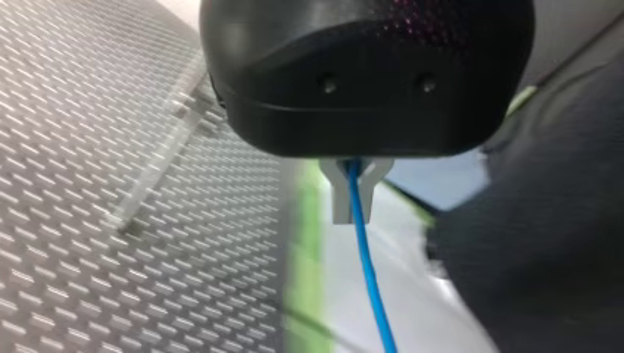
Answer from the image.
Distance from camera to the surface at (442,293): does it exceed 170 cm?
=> Nope
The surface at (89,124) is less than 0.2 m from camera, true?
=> Nope
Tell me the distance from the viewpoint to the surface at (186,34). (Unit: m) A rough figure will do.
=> 0.67 m
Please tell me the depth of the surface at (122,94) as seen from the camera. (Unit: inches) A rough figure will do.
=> 18 in
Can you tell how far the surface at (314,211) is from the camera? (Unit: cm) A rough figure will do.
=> 56 cm
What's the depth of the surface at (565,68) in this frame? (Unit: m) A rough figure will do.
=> 1.12 m
